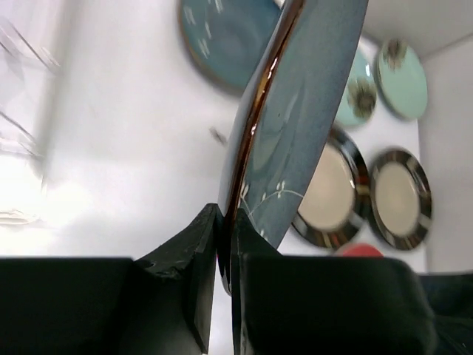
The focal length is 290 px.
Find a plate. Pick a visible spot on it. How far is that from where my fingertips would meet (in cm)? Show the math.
Where the fingertips would meet: pixel (224, 212), depth ≈ 14.9 cm
Plate: pixel (401, 196), depth ≈ 63.3 cm
Forward = object depth - fingertip depth = 63.3 - 14.9 = 48.4 cm
Right of the fingertips ≈ 36.9 cm
Down from the fingertips ≈ 1.9 cm
Straight-line distance = √(forward² + right² + down²) = √(48.4² + 36.9² + 1.9²) = 60.9 cm
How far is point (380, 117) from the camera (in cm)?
65.6
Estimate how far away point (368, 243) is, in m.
0.575
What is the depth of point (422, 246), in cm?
67.1
